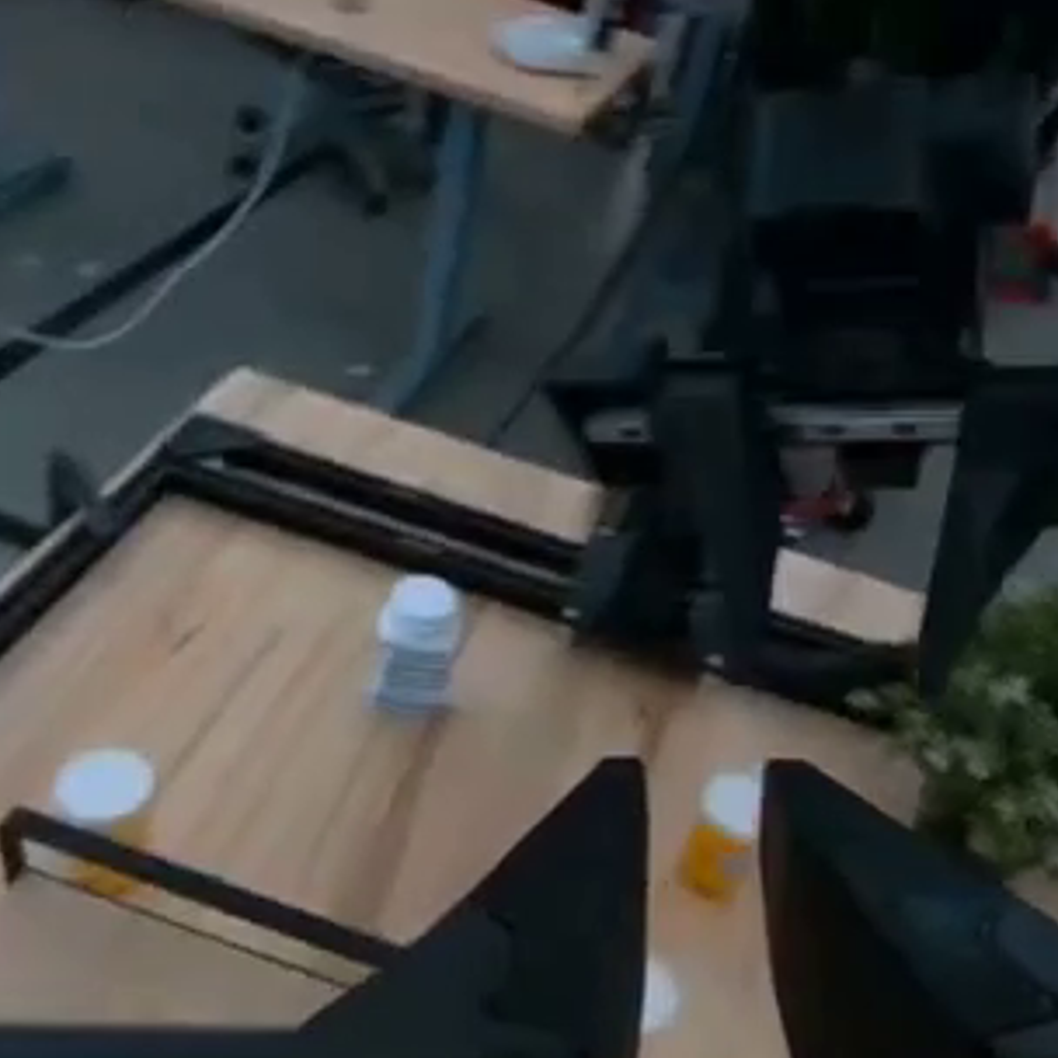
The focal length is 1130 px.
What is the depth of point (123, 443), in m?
2.164
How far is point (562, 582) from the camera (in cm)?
83.0
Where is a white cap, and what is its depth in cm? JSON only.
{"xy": [106, 784], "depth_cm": 54.4}
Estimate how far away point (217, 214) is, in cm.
293.9
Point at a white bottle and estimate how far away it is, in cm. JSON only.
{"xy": [422, 600], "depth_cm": 67.9}
